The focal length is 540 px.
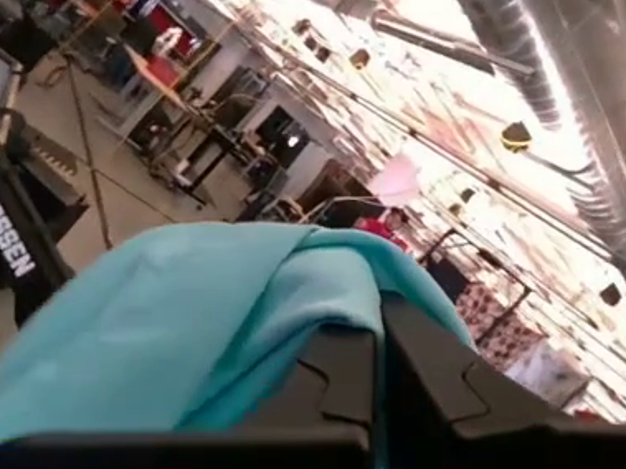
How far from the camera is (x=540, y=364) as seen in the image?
177.02 inches

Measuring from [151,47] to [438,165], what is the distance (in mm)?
3006

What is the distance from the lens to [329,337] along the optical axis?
0.082m

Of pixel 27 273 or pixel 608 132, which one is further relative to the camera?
pixel 608 132

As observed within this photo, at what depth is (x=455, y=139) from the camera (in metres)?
5.239

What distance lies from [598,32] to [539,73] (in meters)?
0.401

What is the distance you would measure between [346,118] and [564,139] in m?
2.265

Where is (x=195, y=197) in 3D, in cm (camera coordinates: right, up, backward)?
(-117.8, 37.2, -539.6)

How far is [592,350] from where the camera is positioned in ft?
15.225

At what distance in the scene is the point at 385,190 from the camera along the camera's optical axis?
5.069 metres

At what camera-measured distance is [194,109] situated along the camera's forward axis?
532.3cm

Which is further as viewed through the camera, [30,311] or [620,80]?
[620,80]

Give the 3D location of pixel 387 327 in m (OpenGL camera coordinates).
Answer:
(0.012, -0.015, -0.086)

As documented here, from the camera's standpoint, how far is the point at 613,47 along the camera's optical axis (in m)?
3.335

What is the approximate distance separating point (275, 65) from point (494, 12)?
8.660 ft

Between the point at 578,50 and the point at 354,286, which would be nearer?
the point at 354,286

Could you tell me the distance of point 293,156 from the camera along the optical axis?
524.7 cm
